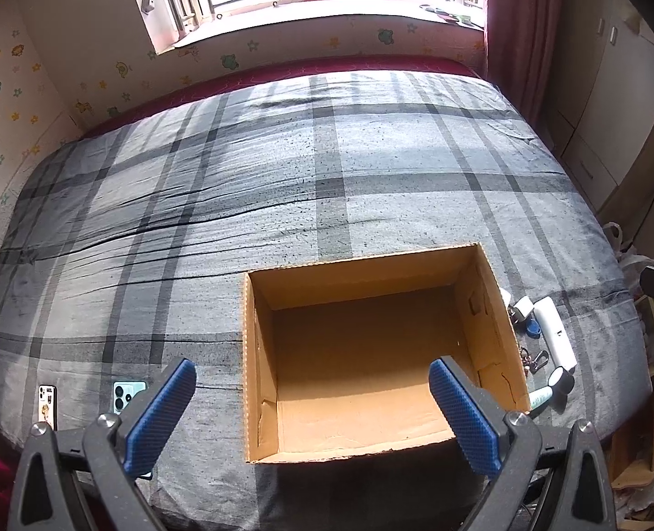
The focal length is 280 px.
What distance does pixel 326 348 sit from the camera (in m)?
0.385

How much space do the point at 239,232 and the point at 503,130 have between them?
76.5cm

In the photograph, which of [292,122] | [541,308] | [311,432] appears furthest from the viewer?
[292,122]

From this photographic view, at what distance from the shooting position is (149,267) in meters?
0.483

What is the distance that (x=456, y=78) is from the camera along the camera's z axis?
0.768 metres

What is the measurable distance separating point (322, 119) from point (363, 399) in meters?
0.652

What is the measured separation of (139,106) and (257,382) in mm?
1479

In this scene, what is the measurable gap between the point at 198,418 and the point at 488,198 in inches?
26.04

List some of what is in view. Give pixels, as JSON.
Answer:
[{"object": "white-cased phone", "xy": [46, 405]}, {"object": "teal phone", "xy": [127, 395]}, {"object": "long white power bank", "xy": [554, 332]}]

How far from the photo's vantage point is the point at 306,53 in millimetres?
1006

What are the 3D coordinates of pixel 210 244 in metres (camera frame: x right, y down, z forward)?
(-0.221, -0.042, 0.502)

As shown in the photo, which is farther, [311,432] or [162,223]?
[162,223]

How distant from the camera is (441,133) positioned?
62.3 centimetres

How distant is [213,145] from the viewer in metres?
0.660

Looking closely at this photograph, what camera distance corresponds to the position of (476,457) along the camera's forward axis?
0.068 metres

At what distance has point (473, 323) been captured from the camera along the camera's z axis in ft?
1.144

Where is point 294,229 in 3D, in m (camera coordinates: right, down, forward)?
(-0.058, -0.064, 0.498)

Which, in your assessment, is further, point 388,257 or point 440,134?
point 440,134
